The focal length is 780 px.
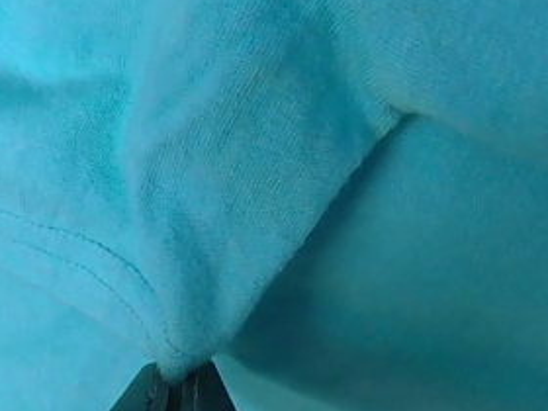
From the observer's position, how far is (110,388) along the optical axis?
0.177 m

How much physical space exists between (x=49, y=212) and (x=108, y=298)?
21 millimetres

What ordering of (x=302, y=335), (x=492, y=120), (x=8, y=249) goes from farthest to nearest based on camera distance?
(x=8, y=249) > (x=302, y=335) > (x=492, y=120)

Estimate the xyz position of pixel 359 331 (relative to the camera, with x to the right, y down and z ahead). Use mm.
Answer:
(15, 22, 134)

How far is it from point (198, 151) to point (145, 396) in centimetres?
3.9

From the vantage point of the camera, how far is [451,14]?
103 mm

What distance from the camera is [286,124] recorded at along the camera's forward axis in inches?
4.64

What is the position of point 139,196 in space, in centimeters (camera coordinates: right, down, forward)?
(-2.3, -0.1, 13.1)

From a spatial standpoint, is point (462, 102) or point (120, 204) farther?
point (120, 204)

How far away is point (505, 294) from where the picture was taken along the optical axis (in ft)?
0.392

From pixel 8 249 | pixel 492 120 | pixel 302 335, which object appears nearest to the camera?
pixel 492 120

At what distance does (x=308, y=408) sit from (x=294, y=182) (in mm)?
51

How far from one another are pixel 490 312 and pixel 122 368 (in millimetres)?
87

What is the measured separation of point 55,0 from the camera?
133mm

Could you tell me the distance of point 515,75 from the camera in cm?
10.2

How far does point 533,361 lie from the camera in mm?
122

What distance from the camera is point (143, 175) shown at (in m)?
0.128

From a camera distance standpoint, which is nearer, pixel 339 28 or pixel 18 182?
pixel 339 28

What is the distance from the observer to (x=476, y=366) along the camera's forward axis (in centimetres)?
12.7

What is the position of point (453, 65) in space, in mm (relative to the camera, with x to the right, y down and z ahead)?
(23, -18, 105)

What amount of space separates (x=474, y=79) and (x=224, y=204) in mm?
43
